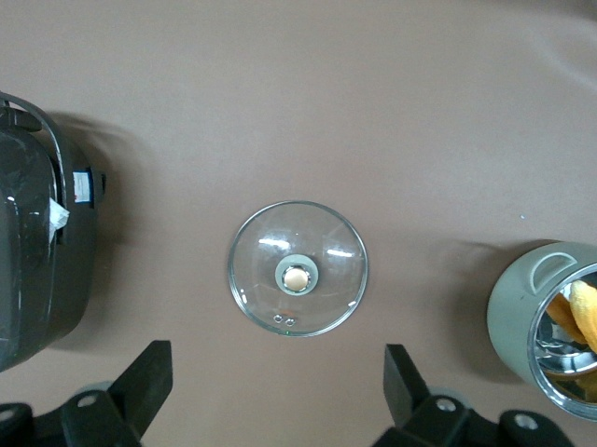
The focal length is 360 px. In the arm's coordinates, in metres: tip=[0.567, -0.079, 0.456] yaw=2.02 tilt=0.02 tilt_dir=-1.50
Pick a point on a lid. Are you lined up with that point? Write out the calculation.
Lid: at (298, 268)
Where the gripper would land: (301, 241)
Error right in the picture ≈ -0.003 m
Error up in the picture ≈ -0.036 m
Picture right, in the arm's axes = (cos(yaw), sin(yaw)) = (cos(2.02), sin(2.02)) = (-0.434, 0.901)
Picture up, in the arm's axes = (-sin(yaw), cos(yaw)) = (-0.901, -0.434)
Move = error right * picture right + error up * picture up = -0.003 * (-0.434, 0.901) + (-0.036) * (-0.901, -0.434) = (0.034, 0.013) m
Goal = tip + move = (0.567, -0.079) + (0.034, 0.013) = (0.601, -0.066) m
Distance to move = sqrt(0.034^2 + 0.013^2) = 0.036 m
Lined up (within 0.02 m)? 0.036 >= 0.02, so no
